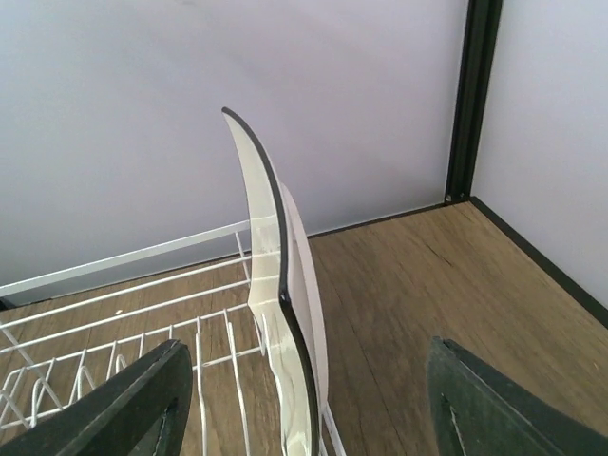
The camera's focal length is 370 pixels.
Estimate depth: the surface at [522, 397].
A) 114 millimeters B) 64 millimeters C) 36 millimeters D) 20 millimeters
B) 64 millimeters
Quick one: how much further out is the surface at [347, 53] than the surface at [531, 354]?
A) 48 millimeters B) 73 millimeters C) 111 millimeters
C) 111 millimeters
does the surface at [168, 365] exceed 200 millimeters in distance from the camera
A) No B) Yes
A) No
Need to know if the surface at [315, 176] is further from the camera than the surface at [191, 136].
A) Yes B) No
A) Yes
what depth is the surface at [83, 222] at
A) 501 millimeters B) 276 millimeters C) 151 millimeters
A) 501 millimeters
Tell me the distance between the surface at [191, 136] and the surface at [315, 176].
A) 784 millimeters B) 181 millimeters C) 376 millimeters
B) 181 millimeters
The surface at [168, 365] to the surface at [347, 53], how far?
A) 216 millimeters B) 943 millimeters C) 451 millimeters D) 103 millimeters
C) 451 millimeters
